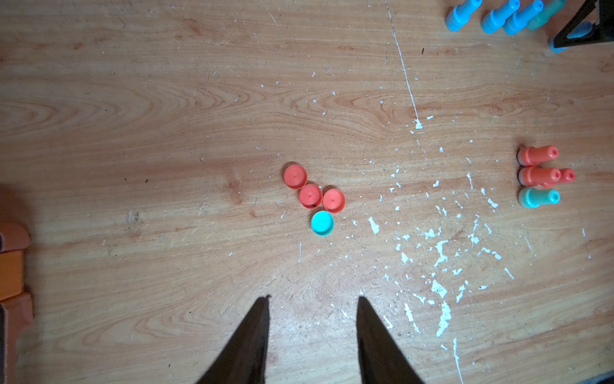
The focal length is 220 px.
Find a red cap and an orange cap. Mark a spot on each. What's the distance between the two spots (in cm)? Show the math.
Red cap: at (310, 196), depth ≈ 24.7 cm
Orange cap: at (333, 200), depth ≈ 25.2 cm
Difference across the image ≈ 2.8 cm
Depth difference = 25.2 − 24.7 = 0.5 cm
Total distance = √(difference across the image² + depth difference²) = √(2.8² + 0.5²) = 2.8 cm
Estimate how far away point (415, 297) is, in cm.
26.0
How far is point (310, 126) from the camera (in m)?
0.259
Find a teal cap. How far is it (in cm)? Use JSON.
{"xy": [322, 223], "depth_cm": 24.6}
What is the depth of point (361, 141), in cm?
26.9
